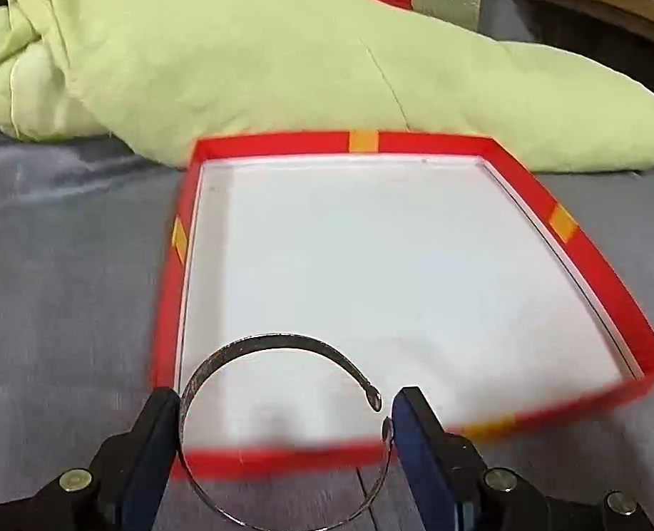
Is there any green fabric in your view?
Yes, light green fabric
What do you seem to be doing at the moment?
Handling an open metal ring
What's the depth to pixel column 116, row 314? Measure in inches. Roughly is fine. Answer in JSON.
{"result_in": 9}
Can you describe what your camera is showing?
Two dark gripper fingers are at an open metal ring in front of a shallow white tray with a red and yellow border, which sits on a grey surface with light green padded fabric behind it.
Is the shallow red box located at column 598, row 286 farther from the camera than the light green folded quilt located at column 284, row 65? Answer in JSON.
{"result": false}
